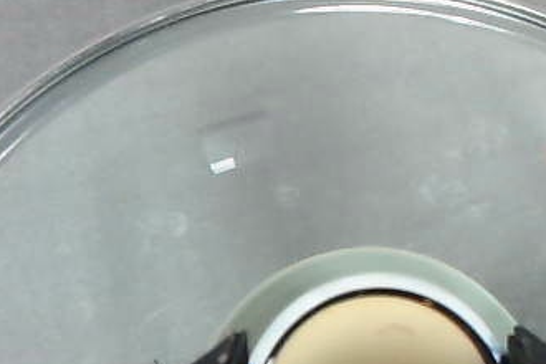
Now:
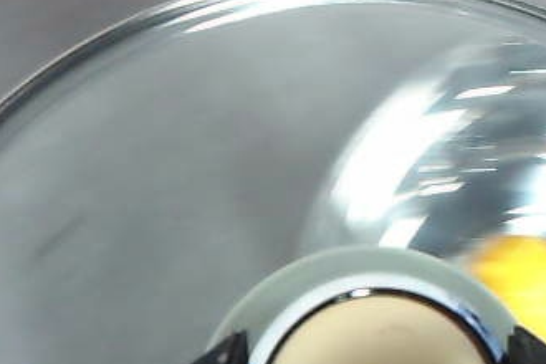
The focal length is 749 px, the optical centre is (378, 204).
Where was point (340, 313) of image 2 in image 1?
moved
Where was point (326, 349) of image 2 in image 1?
moved
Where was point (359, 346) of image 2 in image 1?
moved
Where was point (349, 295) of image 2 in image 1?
moved
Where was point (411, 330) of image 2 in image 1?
moved
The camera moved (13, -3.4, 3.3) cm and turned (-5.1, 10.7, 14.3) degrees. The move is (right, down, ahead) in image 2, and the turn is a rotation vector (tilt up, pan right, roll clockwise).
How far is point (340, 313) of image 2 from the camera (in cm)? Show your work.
In image 1: it moved, so can't triangulate
Depth ≈ 11.4 cm
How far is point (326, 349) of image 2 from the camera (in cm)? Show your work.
In image 1: it moved, so can't triangulate
Depth ≈ 11.2 cm
